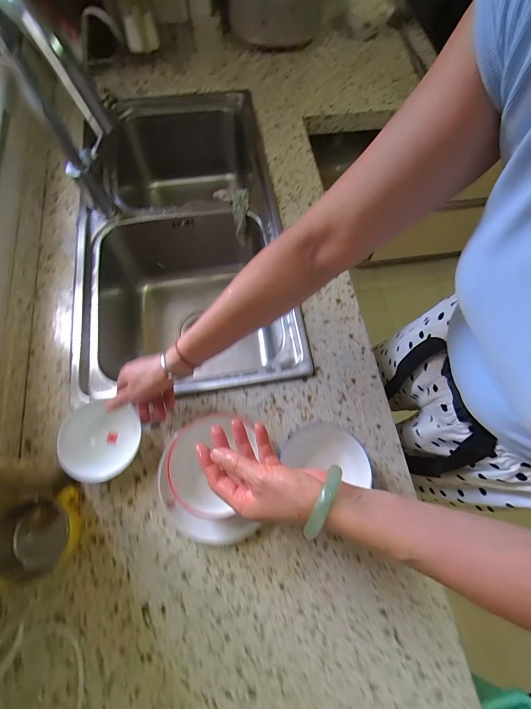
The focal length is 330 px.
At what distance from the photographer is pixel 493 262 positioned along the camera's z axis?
0.800 feet

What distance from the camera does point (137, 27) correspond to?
0.79 metres

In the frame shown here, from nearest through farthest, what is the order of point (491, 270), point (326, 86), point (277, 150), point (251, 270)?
point (491, 270) < point (251, 270) < point (277, 150) < point (326, 86)

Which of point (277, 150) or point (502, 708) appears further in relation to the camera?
point (277, 150)

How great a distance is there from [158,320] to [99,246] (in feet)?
0.73

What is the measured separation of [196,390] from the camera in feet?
1.78

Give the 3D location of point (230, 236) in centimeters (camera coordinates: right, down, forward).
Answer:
(-8.1, -27.3, 76.0)

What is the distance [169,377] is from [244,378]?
0.16m

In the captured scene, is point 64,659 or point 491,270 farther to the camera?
point 64,659

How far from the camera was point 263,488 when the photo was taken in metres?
0.29

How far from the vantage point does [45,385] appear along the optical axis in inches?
21.18

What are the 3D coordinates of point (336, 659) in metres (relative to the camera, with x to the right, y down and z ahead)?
(0.091, 0.391, 0.422)

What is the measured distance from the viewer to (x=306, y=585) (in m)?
0.45

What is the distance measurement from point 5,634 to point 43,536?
0.11 meters

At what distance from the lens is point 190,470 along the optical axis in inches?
19.55

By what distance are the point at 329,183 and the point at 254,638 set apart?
3.918 feet

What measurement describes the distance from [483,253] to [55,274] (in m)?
0.68

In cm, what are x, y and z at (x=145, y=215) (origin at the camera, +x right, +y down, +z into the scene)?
(-24.7, -28.5, 67.4)

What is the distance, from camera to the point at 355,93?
841mm

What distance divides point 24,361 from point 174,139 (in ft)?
2.29

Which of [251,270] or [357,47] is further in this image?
[357,47]

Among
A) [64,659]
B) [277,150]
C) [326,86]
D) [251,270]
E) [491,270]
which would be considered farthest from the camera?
[326,86]

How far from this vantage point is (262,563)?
45.8 cm
